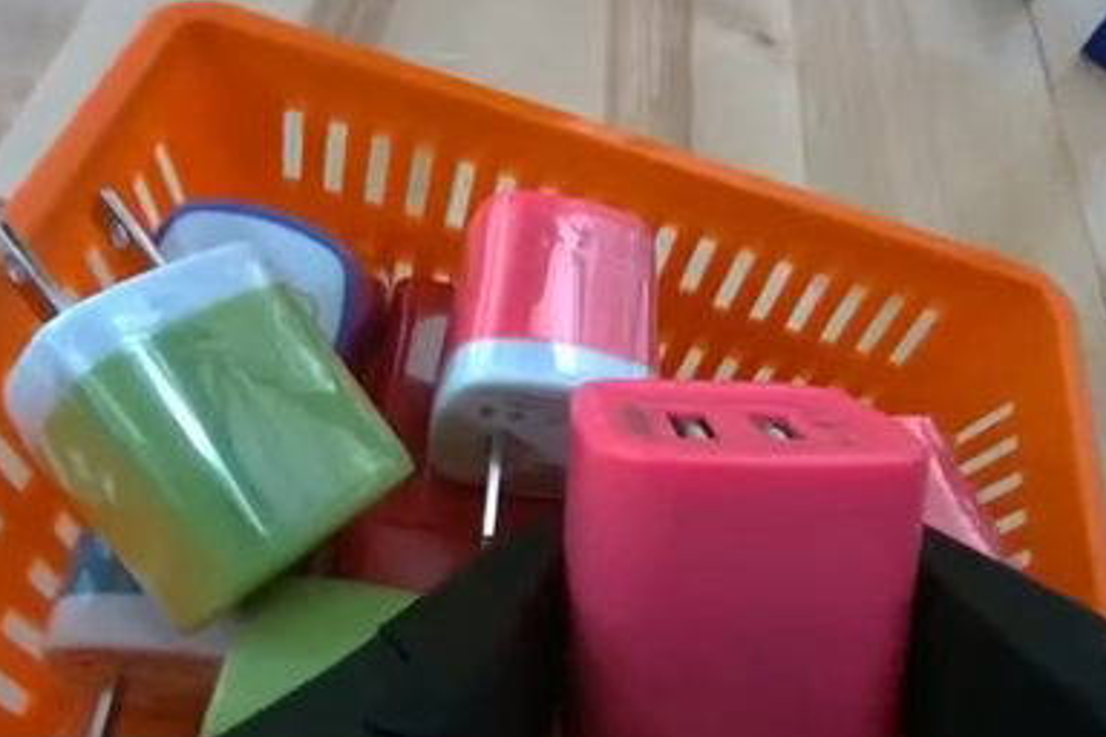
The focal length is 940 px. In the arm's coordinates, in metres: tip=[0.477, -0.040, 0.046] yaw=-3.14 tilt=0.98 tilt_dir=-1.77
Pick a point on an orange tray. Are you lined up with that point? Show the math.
Orange tray: pixel (977, 349)
Where the gripper would land if lowered straight down: (724, 548)
Error right in the picture ≈ 0.056 m
Error up in the picture ≈ 0.052 m
Picture right, in the arm's axes = (cos(yaw), sin(yaw)) = (cos(-3.14), sin(-3.14)) = (-1.000, -0.002)
Picture up, in the arm's axes = (-sin(yaw), cos(yaw)) = (0.002, -1.000)
Move = error right * picture right + error up * picture up = 0.056 * (-1.000, -0.002) + 0.052 * (0.002, -1.000) = (-0.056, -0.052) m
New position = tip + move = (0.477, -0.040) + (-0.056, -0.052) = (0.421, -0.092) m
Distance to move = sqrt((-0.056)^2 + (-0.052)^2) = 0.076 m
Lined up (within 0.02 m)? 0.076 >= 0.02, so no
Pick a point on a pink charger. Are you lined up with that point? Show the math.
Pink charger: pixel (738, 591)
Where the gripper would land if lowered straight down: (724, 548)
Error right in the picture ≈ -0.008 m
Error up in the picture ≈ -0.015 m
Picture right, in the arm's axes = (cos(yaw), sin(yaw)) = (cos(-3.14), sin(-3.14)) = (-1.000, -0.002)
Picture up, in the arm's axes = (-sin(yaw), cos(yaw)) = (0.002, -1.000)
Move = error right * picture right + error up * picture up = -0.008 * (-1.000, -0.002) + (-0.015) * (0.002, -1.000) = (0.008, 0.015) m
New position = tip + move = (0.477, -0.040) + (0.008, 0.015) = (0.485, -0.025) m
Distance to move = sqrt(0.008^2 + 0.015^2) = 0.017 m
Lined up (within 0.02 m)? 0.017 < 0.02, so yes
